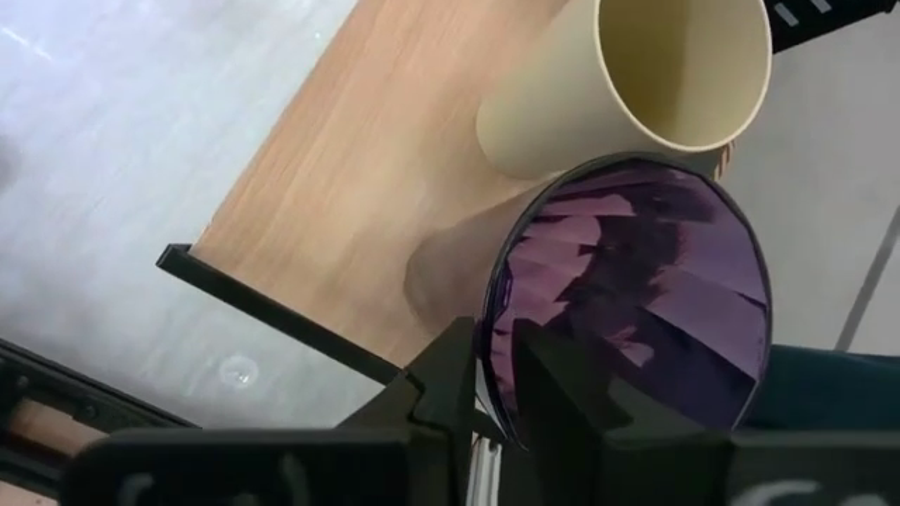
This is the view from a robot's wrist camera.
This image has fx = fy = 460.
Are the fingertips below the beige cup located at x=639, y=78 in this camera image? Yes.
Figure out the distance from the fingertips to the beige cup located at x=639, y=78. Roughly 157 millimetres.
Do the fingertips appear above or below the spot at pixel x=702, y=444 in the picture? Above.
